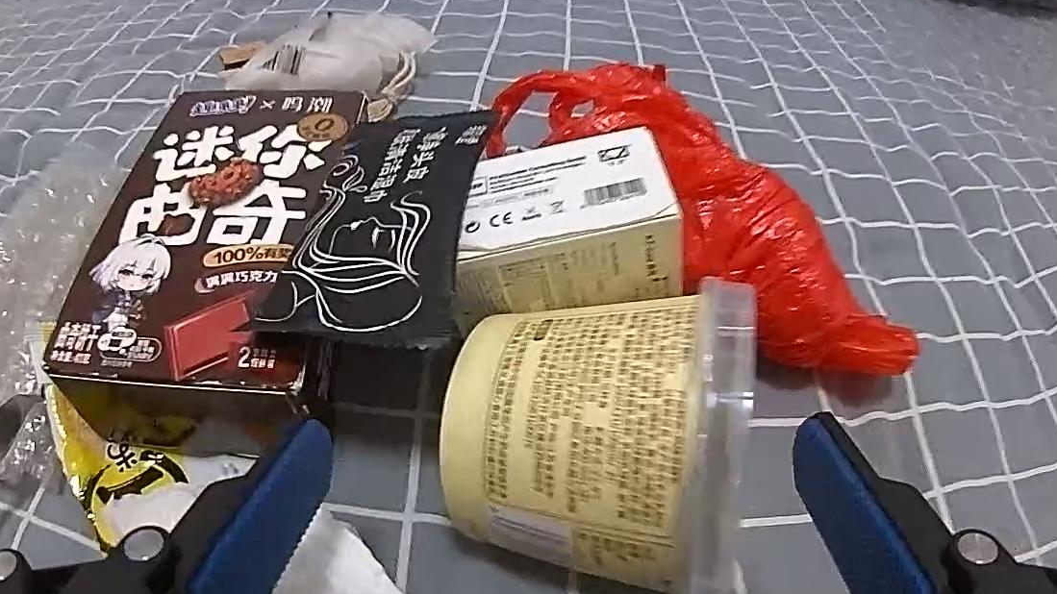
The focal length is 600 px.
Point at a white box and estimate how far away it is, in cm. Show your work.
Pixel: (577, 222)
Opposite edges: (460, 242), (679, 208)
Apparent size = √((679 - 460)² + (242 - 208)²) = 222 px
Real size ≈ 5.9 cm
Distance = focal length · real size / apparent size = 600 · 5.9 / 222 = 15.9 cm
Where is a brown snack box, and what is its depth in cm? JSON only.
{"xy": [155, 313], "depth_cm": 14.4}
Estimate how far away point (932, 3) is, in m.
0.683
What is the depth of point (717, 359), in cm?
11.8
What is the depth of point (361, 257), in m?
0.152
